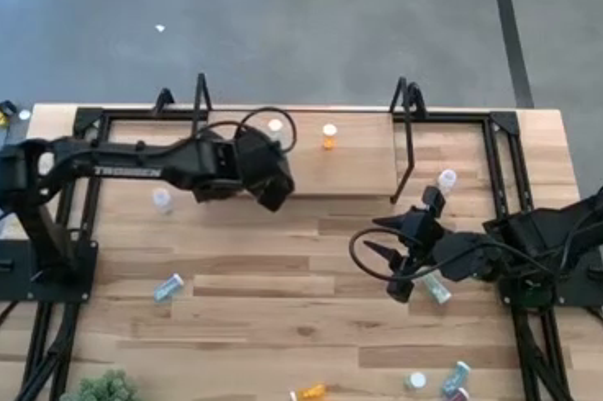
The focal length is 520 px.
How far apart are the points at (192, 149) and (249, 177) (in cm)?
10.1
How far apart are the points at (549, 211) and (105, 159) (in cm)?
60.2
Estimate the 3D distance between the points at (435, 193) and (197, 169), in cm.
36.1
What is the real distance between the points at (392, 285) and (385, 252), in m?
0.063
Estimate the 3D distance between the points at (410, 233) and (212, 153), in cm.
31.0
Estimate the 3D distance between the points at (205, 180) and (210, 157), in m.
0.037
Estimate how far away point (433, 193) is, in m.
0.800
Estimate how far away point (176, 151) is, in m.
0.757
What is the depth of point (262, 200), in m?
0.932
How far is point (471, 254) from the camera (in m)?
0.665
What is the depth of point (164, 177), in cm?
76.3
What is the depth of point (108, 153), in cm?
70.6
